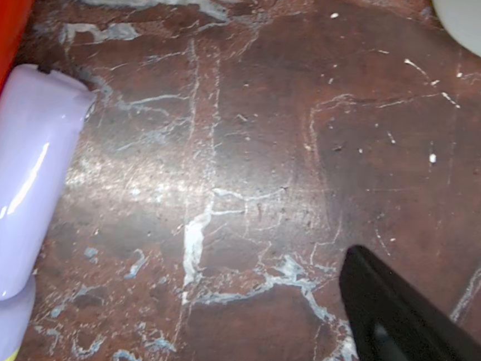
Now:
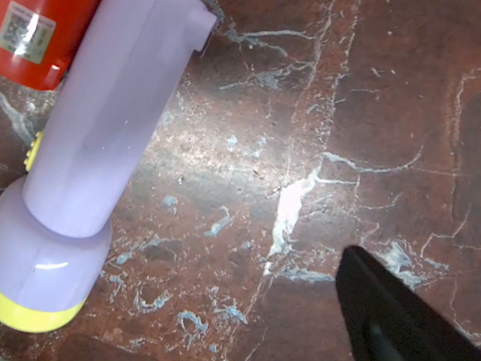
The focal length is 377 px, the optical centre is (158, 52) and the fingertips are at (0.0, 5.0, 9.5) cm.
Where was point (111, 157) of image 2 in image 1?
[21, 227]
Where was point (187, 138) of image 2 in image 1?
[97, 196]
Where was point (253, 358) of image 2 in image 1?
out of view
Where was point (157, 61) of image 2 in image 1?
[44, 143]
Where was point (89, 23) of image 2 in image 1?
out of view
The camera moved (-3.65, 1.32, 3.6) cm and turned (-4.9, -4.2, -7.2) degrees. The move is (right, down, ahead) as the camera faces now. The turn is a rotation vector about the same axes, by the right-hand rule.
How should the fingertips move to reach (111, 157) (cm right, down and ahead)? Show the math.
Match in image 1: (21, 227)
Lens distortion: small
Corrected for the turn = (21, 227) rotated by (4.9, 4.2, 7.2) degrees = (38, 170)
Shift in x = 38 - 111 = -73 px
Pixels from centre = 38 - 158 = -120 px
Depth = (focal length * move right - pixels from centre * move ahead) / shift = (377 * (-3.65) - (-120) * 3.6) / (-73) = (-1376.05 - (-432)) / (-73) = -944.05 / (-73) = 12.9 cm
Right of the camera ≈ -1.6 cm
Down from the camera ≈ 3.4 cm
Offset = (right, down, depth) - fingertips = (-1.6, 3.4, 12.9) - (0.0, 5.0, 9.5) = (-1.6, -1.6, 3.4) cm
Would the fingertips close on that exact spot? no
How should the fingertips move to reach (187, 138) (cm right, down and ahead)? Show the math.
Match in image 1: (97, 196)
Lens distortion: small
Corrected for the turn = (97, 196) rotated by (4.9, 4.2, 7.2) degrees = (111, 152)
Shift in x = 111 - 187 = -76 px
Pixels from centre = 111 - 158 = -47 px
Depth = (focal length * move right - pixels from centre * move ahead) / shift = (377 * (-3.65) - (-47) * 3.6) / (-76) = (-1376.05 - (-169.2)) / (-76) = -1206.85 / (-76) = 15.9 cm
Right of the camera ≈ 1.2 cm
Down from the camera ≈ 3.4 cm
Offset = (right, down, depth) - fingertips = (1.2, 3.4, 15.9) - (0.0, 5.0, 9.5) = (1.2, -1.6, 6.4) cm
Would the fingertips close on that exact spot? no
